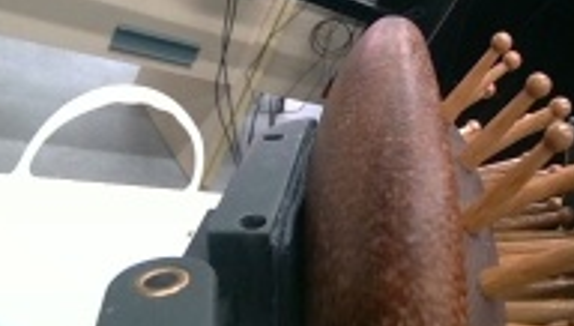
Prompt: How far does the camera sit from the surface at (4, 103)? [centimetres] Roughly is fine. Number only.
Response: 183

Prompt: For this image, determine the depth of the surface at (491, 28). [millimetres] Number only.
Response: 1506

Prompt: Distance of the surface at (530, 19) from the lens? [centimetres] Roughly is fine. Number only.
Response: 148

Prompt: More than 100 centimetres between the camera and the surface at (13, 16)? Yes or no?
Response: Yes.

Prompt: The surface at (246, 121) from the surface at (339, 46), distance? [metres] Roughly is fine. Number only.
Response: 0.33

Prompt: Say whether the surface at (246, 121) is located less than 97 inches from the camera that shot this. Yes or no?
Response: Yes.

